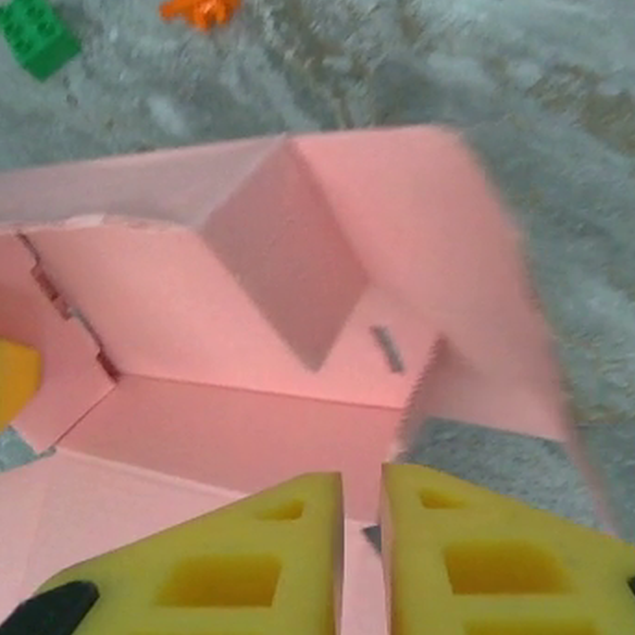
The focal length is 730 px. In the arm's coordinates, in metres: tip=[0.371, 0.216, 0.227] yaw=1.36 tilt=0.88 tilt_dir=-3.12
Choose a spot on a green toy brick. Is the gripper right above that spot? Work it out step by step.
Green toy brick: at (41, 41)
Spot straight below the gripper: (502, 523)
Offset right in the picture ≈ -0.230 m
Offset up in the picture ≈ 0.254 m
Picture right, in the arm's axes = (cos(yaw), sin(yaw)) = (cos(1.36), sin(1.36)) = (0.209, 0.978)
Picture up, in the arm's axes = (-sin(yaw), cos(yaw)) = (-0.978, 0.209)
Move = offset right · picture right + offset up · picture up = -0.230 · (0.209, 0.978) + 0.254 · (-0.978, 0.209) = (-0.296, -0.172) m
Goal = tip + move = (0.371, 0.216) + (-0.296, -0.172) = (0.075, 0.044) m
Distance to move = √((-0.296)² + (-0.172)²) = 0.342 m
Lined up (within 0.02 m)? 0.342 ≥ 0.02, so no
